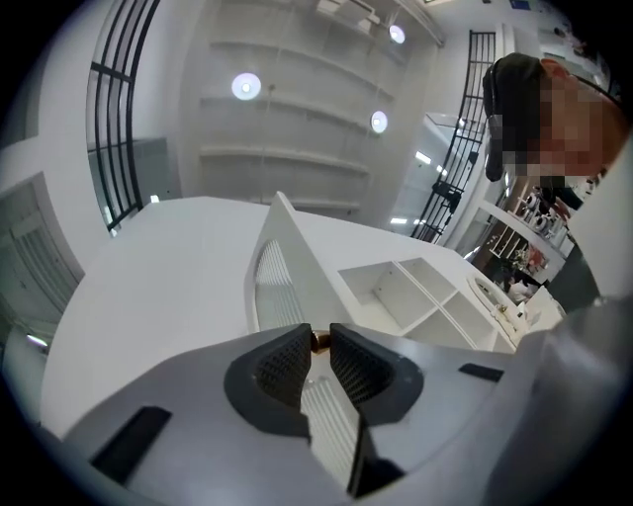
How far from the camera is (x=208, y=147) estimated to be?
9.068 ft

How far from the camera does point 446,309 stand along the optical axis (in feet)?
2.188

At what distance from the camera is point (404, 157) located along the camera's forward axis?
3975 mm

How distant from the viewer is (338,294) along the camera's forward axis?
0.135 m

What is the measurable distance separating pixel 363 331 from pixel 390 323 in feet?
2.457

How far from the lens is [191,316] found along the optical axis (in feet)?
1.621

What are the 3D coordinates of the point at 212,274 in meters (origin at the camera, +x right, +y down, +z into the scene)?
(-0.575, 0.126, 0.707)

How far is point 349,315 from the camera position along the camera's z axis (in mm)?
124

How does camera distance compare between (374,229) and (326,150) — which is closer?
(374,229)

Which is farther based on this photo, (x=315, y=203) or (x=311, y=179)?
(x=315, y=203)

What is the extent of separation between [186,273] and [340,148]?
477.5cm

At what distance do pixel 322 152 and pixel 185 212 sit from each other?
3958mm

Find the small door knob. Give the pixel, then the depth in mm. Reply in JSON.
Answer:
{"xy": [319, 340], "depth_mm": 104}

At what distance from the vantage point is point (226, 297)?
619 mm

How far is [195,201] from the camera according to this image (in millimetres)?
1470

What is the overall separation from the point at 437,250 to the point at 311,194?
389.1cm

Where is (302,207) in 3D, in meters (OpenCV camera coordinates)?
(-0.519, -1.421, 4.673)

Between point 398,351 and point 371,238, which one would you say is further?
point 371,238
